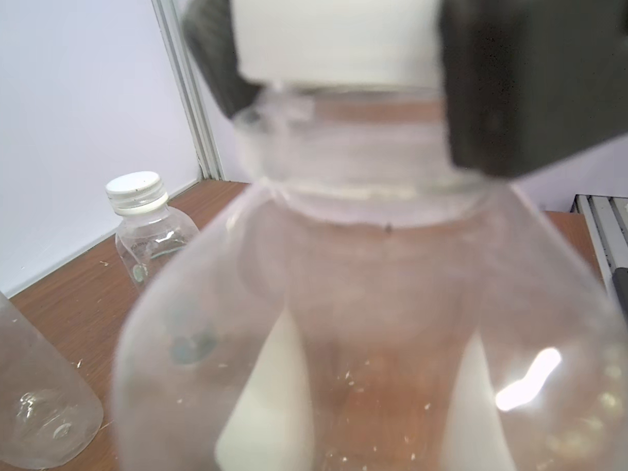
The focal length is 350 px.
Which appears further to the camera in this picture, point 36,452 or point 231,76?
point 36,452

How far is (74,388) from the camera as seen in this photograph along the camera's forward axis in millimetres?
287

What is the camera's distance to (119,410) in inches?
9.30

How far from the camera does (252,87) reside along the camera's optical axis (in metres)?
0.07

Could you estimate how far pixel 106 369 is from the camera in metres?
0.35

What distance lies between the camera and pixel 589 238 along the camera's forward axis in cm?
42.5

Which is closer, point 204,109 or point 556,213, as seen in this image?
point 556,213

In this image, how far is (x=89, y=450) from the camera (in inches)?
11.01

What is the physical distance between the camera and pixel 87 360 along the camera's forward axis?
14.32 inches

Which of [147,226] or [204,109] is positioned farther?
[204,109]

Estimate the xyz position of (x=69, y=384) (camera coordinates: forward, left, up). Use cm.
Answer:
(28.3, 19.2, -11.1)

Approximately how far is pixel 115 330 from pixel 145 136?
354mm

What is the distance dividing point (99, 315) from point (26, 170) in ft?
0.72

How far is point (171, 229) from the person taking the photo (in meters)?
0.29

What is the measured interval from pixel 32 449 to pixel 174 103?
0.55 meters

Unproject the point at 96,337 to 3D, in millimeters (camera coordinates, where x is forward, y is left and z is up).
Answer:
(393, 234, -106)

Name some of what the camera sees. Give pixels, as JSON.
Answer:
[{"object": "held bottle", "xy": [379, 247]}, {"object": "flat white cap", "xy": [336, 16]}]

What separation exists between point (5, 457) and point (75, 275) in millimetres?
272
